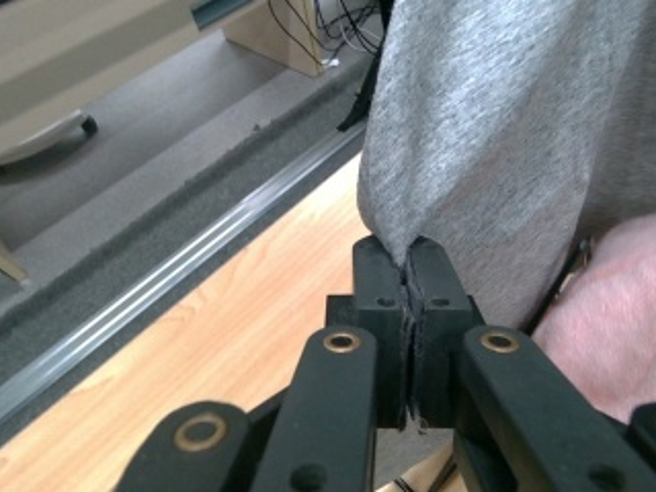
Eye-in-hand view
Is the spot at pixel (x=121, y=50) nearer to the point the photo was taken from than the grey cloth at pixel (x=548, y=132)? no
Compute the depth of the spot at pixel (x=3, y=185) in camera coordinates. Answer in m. 1.520 m
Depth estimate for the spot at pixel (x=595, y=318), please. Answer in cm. 15.3 cm
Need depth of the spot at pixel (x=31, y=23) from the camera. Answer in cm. 99.5 cm
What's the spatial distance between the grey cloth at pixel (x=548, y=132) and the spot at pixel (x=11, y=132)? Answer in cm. 127.7 cm
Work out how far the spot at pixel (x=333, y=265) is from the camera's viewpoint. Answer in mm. 395 mm
